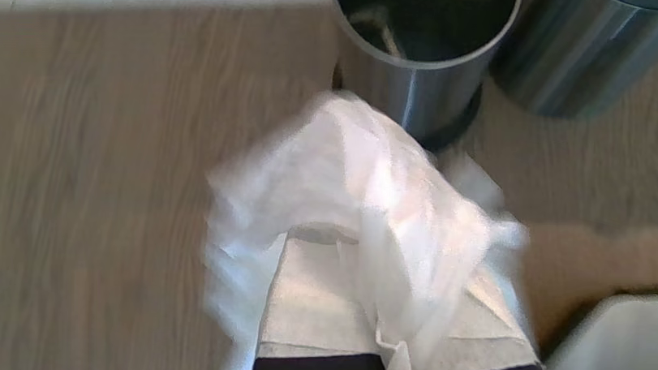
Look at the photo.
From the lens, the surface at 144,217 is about 83.0 cm away.
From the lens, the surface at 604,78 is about 67.6 cm away.
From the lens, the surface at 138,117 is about 86.7 cm away.
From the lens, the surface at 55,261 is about 82.6 cm away.
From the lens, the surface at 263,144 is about 83.2 cm away.
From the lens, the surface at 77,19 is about 91.9 cm away.
